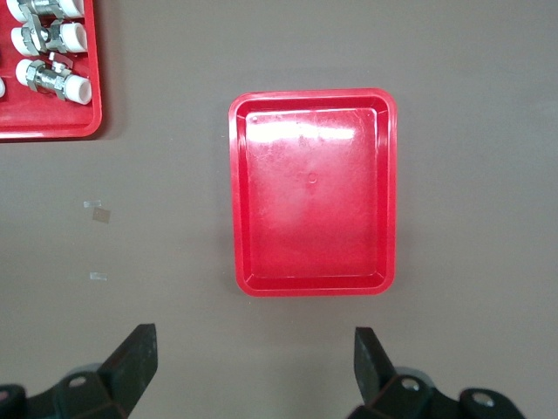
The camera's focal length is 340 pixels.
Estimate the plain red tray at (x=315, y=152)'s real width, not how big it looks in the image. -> 26.1 cm
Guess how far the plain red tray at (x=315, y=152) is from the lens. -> 56.3 cm
